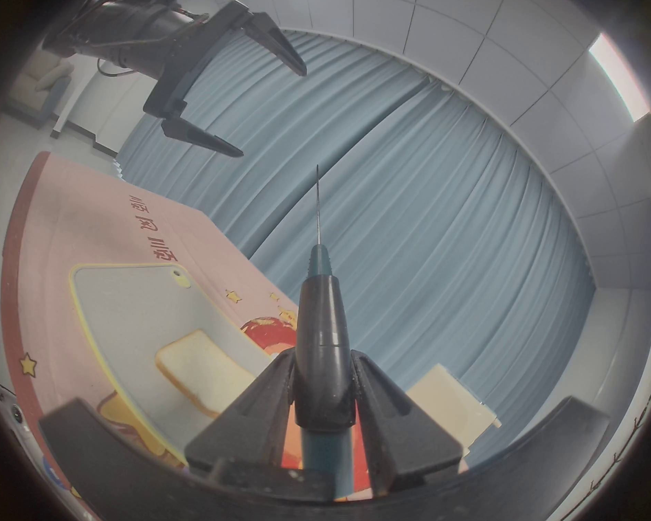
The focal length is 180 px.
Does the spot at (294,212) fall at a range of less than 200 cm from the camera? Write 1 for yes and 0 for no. 1
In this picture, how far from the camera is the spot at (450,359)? 94.5 cm.
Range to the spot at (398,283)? 101.4 cm.
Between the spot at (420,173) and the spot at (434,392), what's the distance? 120.6 cm.
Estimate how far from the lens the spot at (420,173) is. 103.8 cm.
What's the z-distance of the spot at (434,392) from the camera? 35.0 cm.
